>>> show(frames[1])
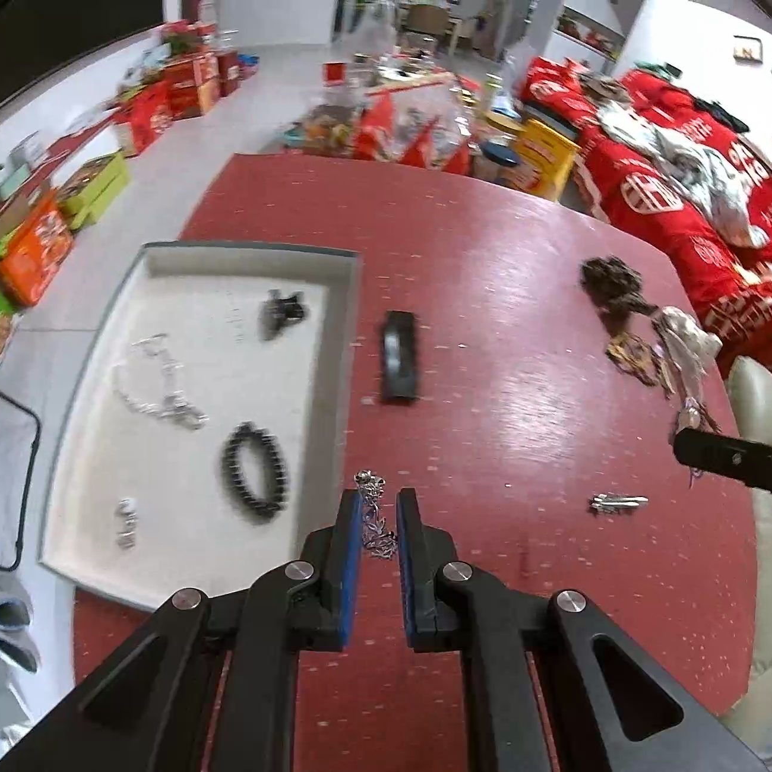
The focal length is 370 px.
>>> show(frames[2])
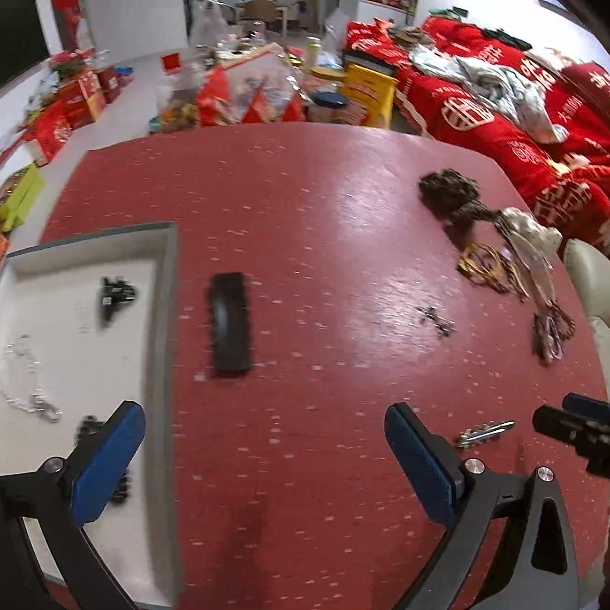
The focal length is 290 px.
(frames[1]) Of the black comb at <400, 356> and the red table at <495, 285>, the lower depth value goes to the black comb.
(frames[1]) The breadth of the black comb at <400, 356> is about 3.0 cm.
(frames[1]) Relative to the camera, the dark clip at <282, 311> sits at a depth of 27.7 cm.
